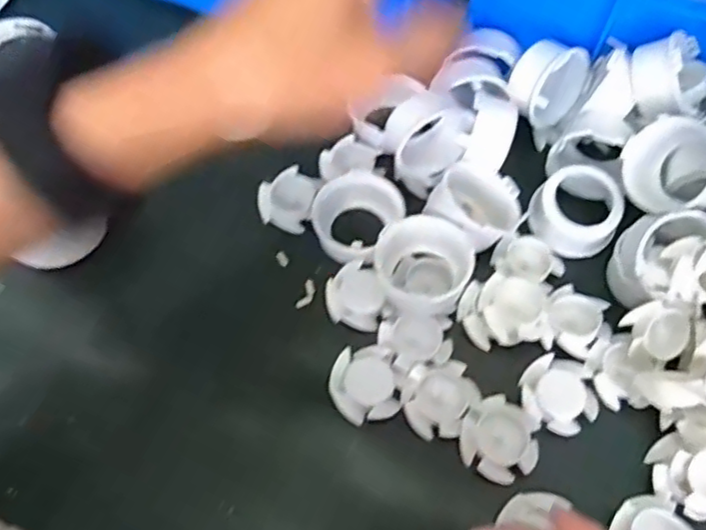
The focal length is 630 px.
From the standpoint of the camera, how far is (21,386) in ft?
1.14

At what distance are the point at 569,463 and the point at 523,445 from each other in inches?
1.21

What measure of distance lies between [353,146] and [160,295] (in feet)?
0.50

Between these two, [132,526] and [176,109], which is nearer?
[176,109]

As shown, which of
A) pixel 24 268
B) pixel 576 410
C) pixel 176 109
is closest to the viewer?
pixel 176 109

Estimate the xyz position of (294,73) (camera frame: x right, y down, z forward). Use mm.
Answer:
(-20, -67, 215)

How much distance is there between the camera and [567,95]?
0.41 m

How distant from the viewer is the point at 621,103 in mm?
369

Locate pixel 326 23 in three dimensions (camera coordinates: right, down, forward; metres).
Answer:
(-0.009, -0.084, 0.214)

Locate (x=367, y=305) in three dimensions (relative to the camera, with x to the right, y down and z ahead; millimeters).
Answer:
(10, 23, 362)

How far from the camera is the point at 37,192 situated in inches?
8.77

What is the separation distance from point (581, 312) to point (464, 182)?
4.10 inches

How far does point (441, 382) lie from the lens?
340mm

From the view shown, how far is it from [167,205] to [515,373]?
0.749 feet

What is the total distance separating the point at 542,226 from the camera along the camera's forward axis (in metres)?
0.38

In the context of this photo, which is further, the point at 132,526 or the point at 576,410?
the point at 132,526

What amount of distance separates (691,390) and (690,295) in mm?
48

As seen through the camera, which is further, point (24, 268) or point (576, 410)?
point (24, 268)

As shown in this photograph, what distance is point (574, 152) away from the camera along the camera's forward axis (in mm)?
409

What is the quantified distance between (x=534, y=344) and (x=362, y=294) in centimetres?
10.2

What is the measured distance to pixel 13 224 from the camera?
22.7 cm

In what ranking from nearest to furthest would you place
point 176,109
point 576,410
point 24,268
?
1. point 176,109
2. point 576,410
3. point 24,268

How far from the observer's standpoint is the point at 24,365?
350 millimetres
